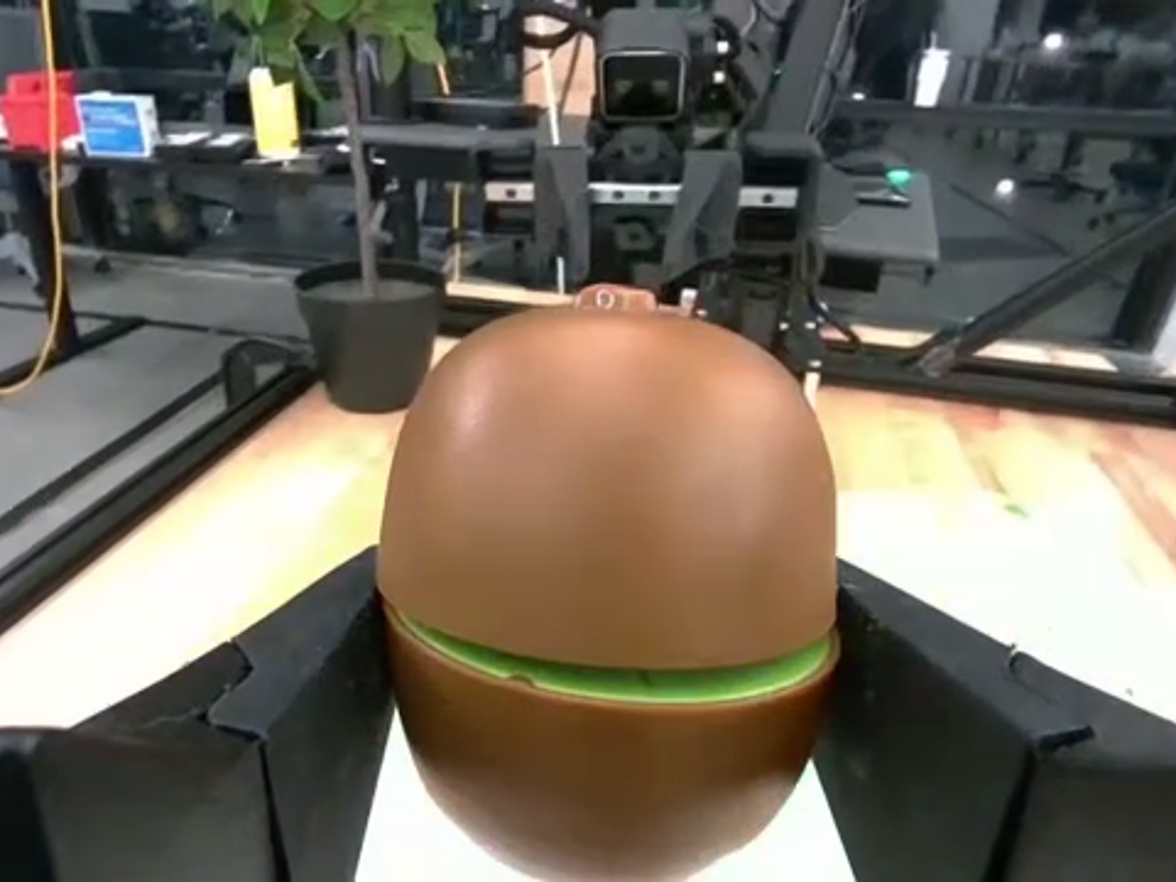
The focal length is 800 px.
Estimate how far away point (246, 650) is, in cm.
7.5
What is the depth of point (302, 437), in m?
0.599
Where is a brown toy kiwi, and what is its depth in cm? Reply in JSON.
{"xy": [608, 550], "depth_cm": 6.7}
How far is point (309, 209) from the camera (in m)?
3.518
